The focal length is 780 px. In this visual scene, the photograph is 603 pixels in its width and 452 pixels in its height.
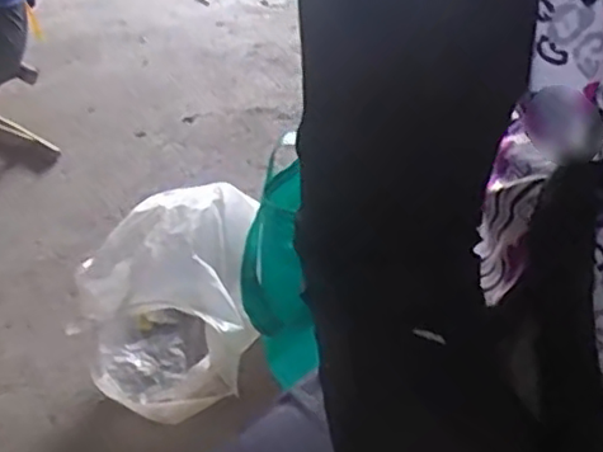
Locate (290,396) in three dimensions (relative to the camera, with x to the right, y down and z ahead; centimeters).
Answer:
(-0.5, 7.4, 33.6)

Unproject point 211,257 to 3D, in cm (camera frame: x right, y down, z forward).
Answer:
(-11.3, 3.9, 97.0)

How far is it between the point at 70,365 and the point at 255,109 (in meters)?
0.766

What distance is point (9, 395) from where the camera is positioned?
970mm

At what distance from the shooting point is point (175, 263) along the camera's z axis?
0.922m

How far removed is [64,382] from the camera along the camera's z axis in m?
0.990

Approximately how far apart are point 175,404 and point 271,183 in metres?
0.337

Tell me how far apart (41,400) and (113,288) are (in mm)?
164

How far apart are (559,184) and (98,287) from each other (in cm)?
77.0

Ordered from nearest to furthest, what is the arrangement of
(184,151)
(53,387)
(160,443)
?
1. (160,443)
2. (53,387)
3. (184,151)

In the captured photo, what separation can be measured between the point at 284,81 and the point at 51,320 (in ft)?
2.627

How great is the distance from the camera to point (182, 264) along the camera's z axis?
0.919m

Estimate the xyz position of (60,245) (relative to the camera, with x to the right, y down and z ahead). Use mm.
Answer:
(-412, 34, 1317)

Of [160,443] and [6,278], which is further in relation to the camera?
[6,278]

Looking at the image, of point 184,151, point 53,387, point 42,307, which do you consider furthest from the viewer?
point 184,151

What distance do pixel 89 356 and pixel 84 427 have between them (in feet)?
0.364

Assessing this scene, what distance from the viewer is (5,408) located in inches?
37.42

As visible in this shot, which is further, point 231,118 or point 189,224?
point 231,118

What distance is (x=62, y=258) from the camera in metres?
1.286

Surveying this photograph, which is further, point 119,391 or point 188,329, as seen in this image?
point 188,329

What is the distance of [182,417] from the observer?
0.885 m

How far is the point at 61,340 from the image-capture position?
1.053 meters

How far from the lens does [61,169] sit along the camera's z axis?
159.0 centimetres
